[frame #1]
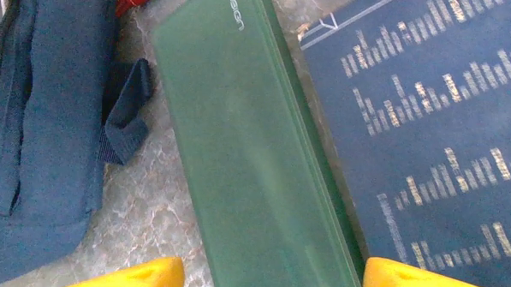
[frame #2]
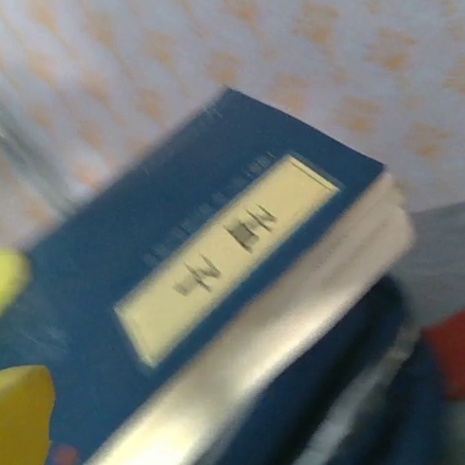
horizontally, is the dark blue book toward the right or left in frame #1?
right
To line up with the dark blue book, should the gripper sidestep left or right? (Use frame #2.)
left
